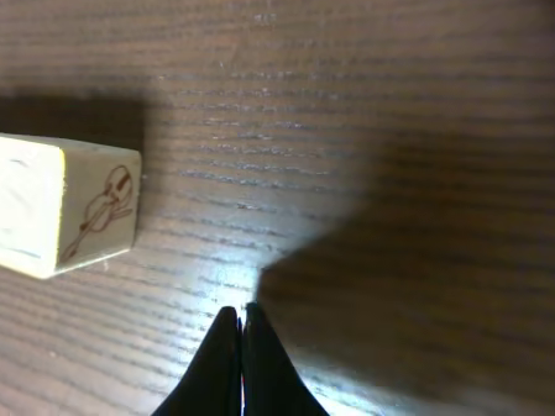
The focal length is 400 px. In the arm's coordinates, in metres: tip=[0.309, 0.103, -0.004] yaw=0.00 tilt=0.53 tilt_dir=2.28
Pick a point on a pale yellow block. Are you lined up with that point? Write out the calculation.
Pale yellow block: at (27, 212)
Going straight down, the gripper lands at: (248, 323)
Offset right in the picture ≈ -0.042 m
Offset up in the picture ≈ 0.029 m
Picture right, in the arm's axes = (cos(yaw), sin(yaw)) = (cos(0.00), sin(0.00)) = (1.000, 0.000)
Picture up, in the arm's axes = (-sin(yaw), cos(yaw)) = (0.000, 1.000)
Move = offset right × picture right + offset up × picture up = -0.042 × (1.000, 0.000) + 0.029 × (0.000, 1.000) = (-0.042, 0.029) m
Target = tip + move = (0.309, 0.103) + (-0.042, 0.029) = (0.267, 0.132) m
Distance to move = √((-0.042)² + 0.029²) = 0.051 m
Lined up (within 0.02 m)? 0.051 ≥ 0.02, so no
